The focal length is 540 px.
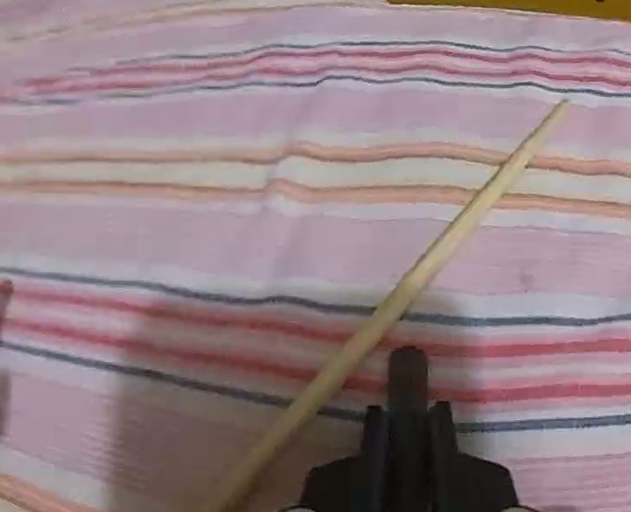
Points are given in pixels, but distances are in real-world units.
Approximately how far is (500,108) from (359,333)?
0.110 metres

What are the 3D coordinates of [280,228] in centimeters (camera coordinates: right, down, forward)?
(-1.1, -0.9, 17.3)

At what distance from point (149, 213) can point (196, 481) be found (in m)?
0.101

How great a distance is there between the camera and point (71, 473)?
5.17 inches

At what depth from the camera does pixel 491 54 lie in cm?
21.6

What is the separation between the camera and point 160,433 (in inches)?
5.30

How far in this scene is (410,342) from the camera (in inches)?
5.41

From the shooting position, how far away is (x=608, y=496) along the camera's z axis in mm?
100

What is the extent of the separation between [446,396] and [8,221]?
0.190m

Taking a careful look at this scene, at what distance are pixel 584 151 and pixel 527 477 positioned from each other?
4.66 inches

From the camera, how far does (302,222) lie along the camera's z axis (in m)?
0.173

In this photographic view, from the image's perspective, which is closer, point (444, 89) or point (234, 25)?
point (444, 89)

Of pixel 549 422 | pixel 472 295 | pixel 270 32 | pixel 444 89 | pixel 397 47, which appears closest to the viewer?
pixel 549 422

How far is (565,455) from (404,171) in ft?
0.348

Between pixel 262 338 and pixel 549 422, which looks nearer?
pixel 549 422

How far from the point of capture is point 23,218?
203mm

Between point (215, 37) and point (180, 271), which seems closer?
point (180, 271)

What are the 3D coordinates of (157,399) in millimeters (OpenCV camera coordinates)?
(-45, 39, 142)

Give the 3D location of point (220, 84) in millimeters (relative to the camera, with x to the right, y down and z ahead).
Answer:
(-46, -78, 236)

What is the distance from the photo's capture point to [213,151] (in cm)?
20.5

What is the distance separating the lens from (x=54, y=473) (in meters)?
0.132

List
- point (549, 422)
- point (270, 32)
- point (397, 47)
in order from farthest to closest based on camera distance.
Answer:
point (270, 32), point (397, 47), point (549, 422)
